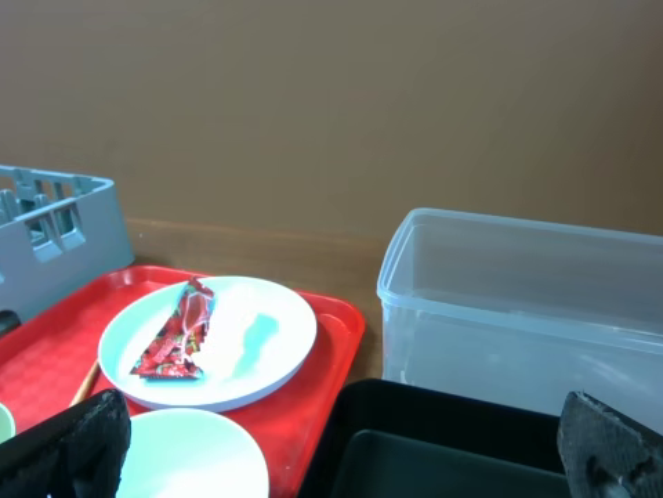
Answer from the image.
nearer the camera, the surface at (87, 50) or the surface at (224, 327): The surface at (224, 327).
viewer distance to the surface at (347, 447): 31.1 centimeters.
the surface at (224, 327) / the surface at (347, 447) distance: 17.5 centimeters.
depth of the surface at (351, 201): 62.4 centimeters.
